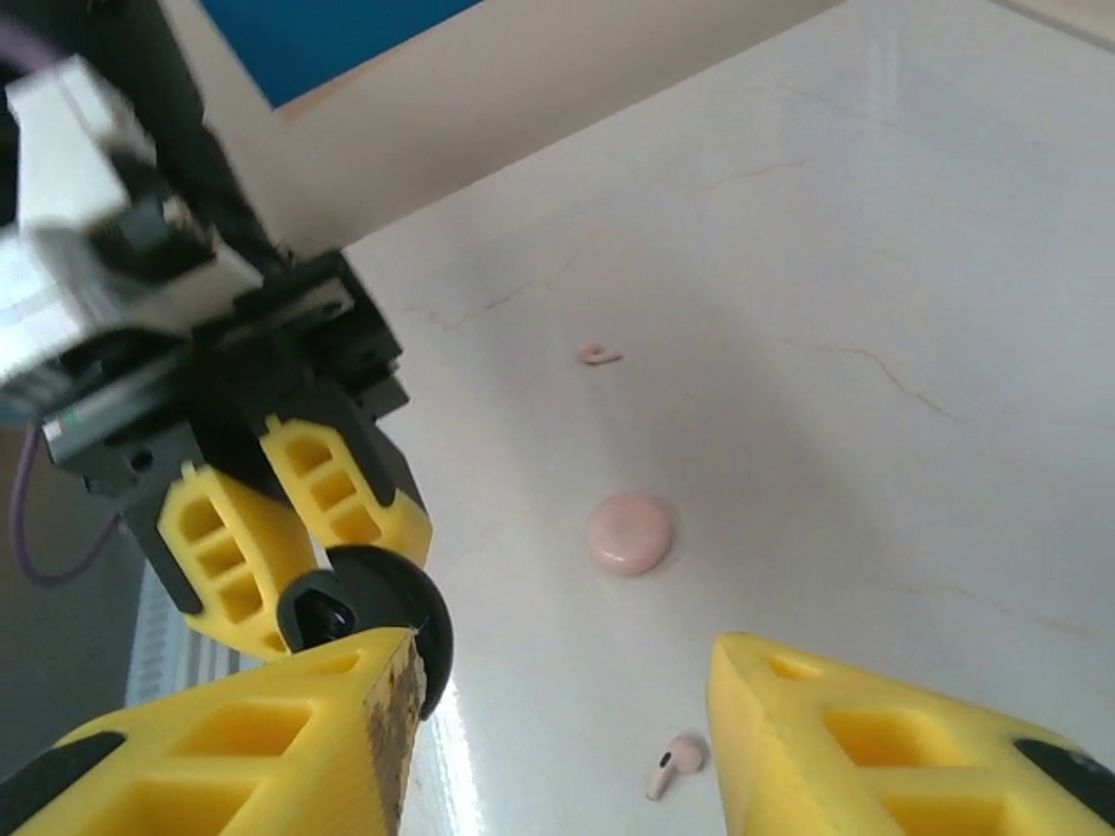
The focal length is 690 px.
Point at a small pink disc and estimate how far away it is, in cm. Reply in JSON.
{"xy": [629, 526], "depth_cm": 39.1}
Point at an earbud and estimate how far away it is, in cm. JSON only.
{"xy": [683, 756], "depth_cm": 32.6}
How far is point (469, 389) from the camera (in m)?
0.530
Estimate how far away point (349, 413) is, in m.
0.185
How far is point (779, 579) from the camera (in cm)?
36.4
